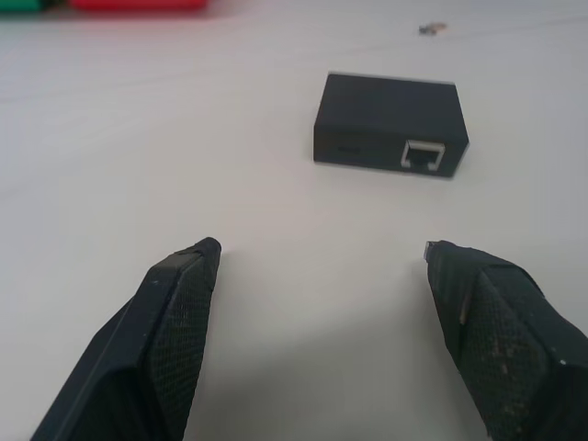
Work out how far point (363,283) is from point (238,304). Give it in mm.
I'd say 36mm.
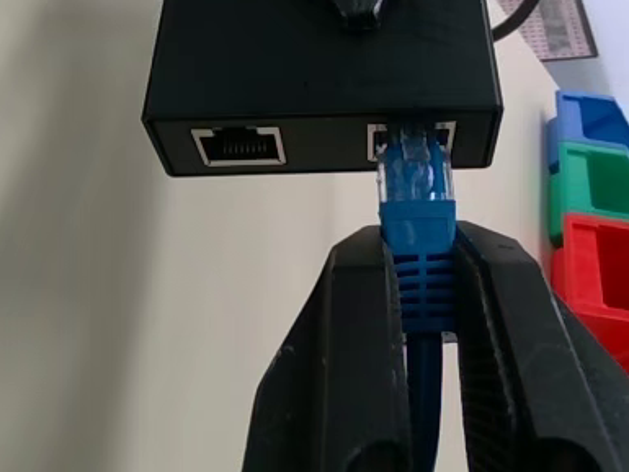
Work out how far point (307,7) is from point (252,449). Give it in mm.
I'd say 77mm.
